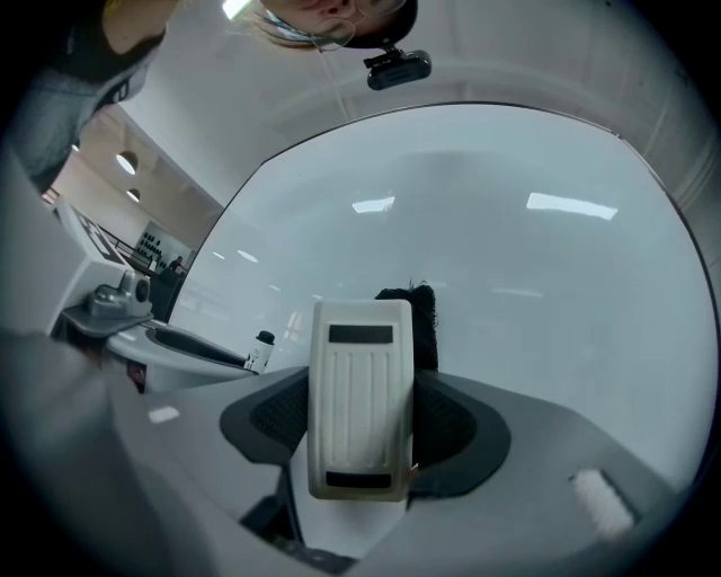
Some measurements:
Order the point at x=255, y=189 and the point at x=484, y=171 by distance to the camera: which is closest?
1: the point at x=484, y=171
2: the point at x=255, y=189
1

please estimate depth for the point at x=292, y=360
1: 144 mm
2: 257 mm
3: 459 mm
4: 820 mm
1

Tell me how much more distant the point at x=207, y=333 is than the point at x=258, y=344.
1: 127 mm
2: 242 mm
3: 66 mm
1

